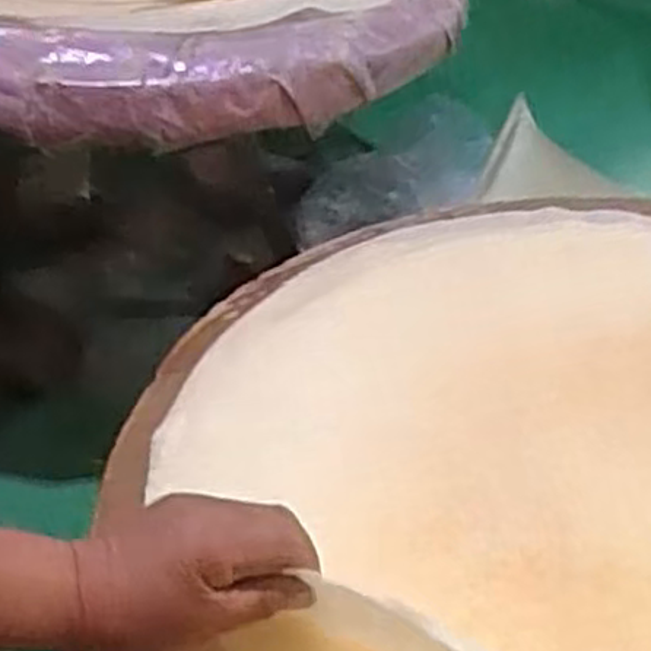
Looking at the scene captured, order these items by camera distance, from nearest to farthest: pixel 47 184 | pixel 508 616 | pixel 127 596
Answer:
pixel 127 596 → pixel 508 616 → pixel 47 184

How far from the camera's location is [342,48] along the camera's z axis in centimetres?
91.3

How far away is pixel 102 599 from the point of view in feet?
1.467

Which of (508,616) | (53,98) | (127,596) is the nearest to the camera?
(127,596)

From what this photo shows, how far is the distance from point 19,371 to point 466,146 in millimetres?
654

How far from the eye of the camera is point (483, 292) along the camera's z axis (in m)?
0.792

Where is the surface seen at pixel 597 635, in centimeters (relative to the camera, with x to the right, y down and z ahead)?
(15.3, 17.5, 54.5)

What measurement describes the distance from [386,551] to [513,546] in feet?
0.252

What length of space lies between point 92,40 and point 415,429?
1.422 ft

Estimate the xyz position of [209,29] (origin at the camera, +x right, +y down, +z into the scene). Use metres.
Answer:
(-0.100, -0.249, 0.877)

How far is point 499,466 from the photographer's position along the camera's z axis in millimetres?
648

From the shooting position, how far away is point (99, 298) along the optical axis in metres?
1.296

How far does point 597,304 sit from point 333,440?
254mm

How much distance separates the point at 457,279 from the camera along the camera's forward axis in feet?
2.641

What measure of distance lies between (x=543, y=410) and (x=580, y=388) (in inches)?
1.38

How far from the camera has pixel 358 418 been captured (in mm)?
689

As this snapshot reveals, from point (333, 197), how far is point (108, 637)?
3.210 feet

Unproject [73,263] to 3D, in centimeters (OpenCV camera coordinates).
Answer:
(-34.1, -8.0, 134.2)

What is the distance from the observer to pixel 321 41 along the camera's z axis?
905 mm

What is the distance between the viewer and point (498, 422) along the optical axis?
2.228 feet

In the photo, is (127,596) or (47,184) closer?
(127,596)

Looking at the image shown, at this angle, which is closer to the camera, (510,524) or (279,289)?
(510,524)
